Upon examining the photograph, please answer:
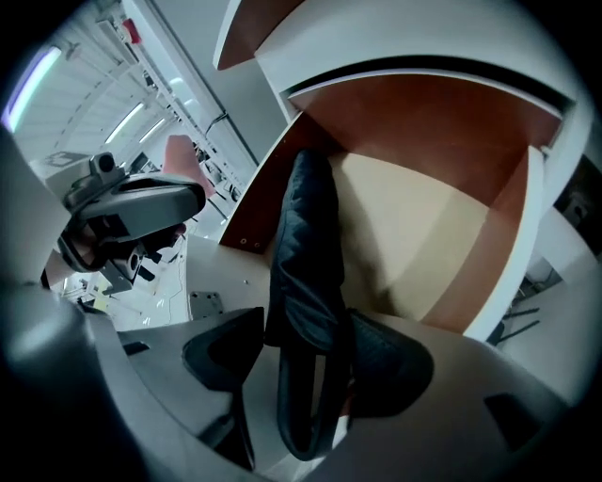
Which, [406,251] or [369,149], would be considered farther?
[369,149]

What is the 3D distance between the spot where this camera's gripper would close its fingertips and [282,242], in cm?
5.6

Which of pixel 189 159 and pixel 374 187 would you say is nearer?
pixel 374 187

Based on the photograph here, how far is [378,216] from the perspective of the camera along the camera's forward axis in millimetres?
177

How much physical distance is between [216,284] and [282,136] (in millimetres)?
240

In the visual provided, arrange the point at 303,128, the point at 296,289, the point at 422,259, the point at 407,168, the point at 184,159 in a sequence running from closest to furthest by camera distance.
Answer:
1. the point at 296,289
2. the point at 422,259
3. the point at 407,168
4. the point at 303,128
5. the point at 184,159

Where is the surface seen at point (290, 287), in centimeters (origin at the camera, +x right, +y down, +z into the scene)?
(-1.0, 3.7, 10.6)

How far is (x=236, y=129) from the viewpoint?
39.9cm

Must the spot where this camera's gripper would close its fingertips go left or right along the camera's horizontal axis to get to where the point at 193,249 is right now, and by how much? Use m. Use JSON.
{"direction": "left", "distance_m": 0.155}

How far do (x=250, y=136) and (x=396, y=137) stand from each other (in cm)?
50.9

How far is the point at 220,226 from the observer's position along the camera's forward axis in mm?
1307

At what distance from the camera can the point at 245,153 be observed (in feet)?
1.551

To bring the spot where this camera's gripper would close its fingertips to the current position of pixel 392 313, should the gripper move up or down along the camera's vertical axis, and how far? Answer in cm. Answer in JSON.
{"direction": "down", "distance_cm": 2.9}

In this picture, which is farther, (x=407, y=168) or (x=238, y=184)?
(x=238, y=184)

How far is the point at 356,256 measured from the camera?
0.181m

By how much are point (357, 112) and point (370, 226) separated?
0.466 feet

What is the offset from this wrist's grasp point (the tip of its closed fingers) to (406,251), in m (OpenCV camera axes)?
(0.130, -0.039, 0.039)

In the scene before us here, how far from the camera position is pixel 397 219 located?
161 mm

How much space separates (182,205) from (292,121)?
0.213m

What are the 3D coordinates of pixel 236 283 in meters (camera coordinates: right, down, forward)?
(-0.096, 0.063, 0.191)

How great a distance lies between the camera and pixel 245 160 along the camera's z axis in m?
0.500

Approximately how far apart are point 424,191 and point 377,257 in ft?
0.352

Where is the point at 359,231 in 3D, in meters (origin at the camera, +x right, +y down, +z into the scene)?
(0.078, -0.013, 0.187)

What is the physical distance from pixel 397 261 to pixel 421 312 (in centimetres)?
6.4

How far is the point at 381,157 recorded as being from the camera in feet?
0.595

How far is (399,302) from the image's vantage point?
0.135 m

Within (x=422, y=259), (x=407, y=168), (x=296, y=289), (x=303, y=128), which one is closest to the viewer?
(x=296, y=289)
